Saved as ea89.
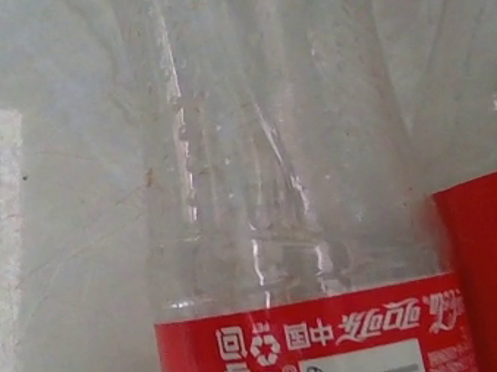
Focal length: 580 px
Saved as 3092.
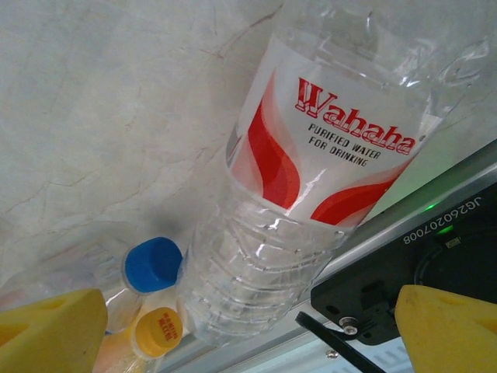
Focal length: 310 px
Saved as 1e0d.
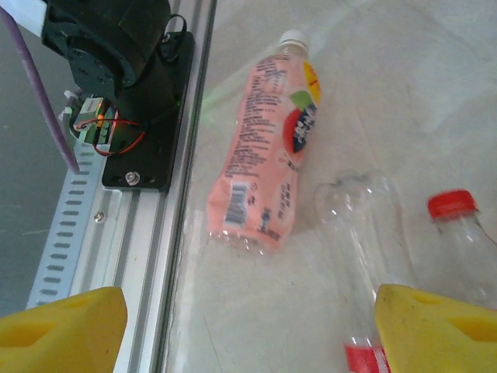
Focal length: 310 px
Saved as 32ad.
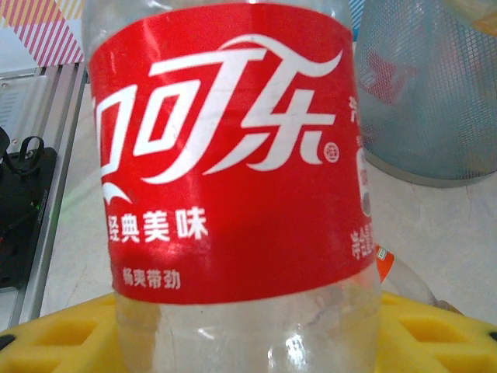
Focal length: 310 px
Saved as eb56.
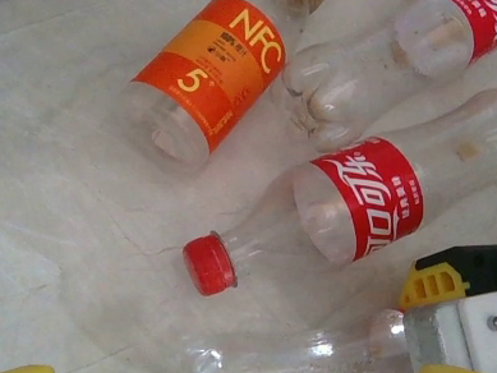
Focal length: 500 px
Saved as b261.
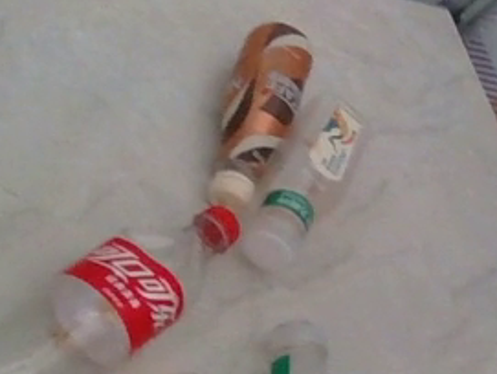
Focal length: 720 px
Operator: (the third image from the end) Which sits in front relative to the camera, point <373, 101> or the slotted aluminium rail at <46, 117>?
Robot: point <373, 101>
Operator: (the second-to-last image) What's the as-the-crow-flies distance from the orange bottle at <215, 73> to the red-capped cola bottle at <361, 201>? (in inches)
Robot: 3.9 in
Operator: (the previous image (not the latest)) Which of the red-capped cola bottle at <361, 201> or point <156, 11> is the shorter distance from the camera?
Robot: the red-capped cola bottle at <361, 201>
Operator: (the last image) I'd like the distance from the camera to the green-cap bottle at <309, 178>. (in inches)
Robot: 21.2 in
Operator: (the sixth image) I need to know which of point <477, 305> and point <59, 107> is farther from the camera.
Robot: point <477, 305>
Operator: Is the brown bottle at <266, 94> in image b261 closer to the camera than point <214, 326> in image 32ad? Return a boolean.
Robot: false
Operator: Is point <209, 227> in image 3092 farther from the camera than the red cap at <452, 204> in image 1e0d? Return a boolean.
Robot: false
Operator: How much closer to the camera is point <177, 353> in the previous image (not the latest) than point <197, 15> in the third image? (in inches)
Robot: 3.9 in
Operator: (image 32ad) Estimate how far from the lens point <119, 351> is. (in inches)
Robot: 2.6 in
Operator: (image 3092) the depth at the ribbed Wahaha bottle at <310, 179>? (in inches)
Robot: 3.7 in
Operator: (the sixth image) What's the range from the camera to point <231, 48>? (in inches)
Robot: 25.5 in
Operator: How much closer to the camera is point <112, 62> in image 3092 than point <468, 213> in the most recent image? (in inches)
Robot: 22.8 in
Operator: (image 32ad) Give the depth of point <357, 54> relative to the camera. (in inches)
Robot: 13.2 in
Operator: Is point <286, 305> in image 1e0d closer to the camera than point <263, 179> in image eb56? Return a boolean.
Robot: true
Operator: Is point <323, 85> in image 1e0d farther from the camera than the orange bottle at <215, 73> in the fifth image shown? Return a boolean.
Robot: true
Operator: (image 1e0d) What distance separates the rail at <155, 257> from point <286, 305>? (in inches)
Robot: 4.8 in
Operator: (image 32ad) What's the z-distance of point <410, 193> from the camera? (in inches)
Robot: 14.3 in
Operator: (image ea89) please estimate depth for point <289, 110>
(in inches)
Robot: 5.6 in
